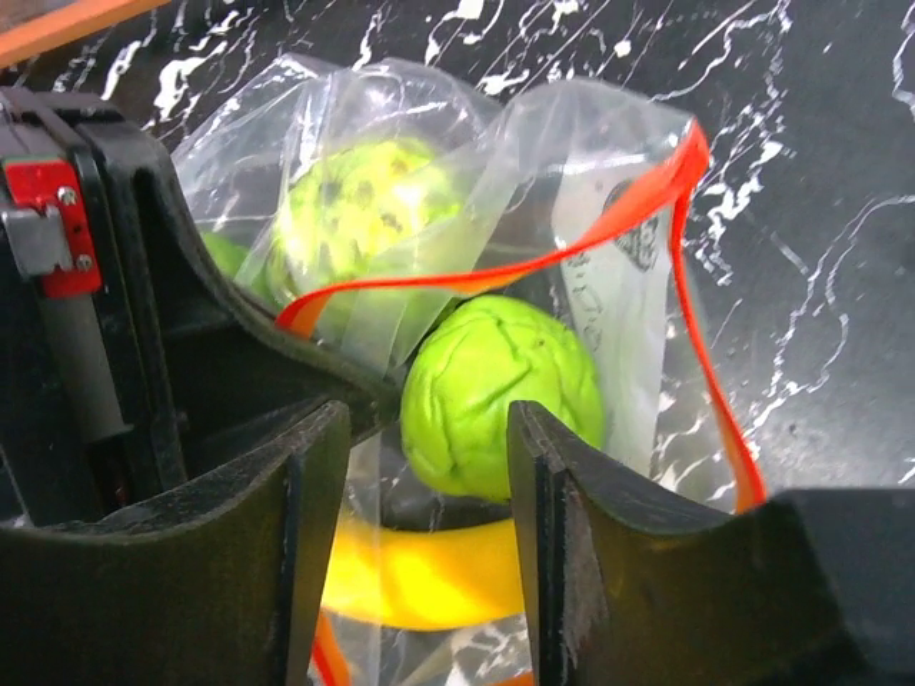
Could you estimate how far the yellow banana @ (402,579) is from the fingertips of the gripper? approx 7.3 cm
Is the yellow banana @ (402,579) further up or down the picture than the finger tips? down
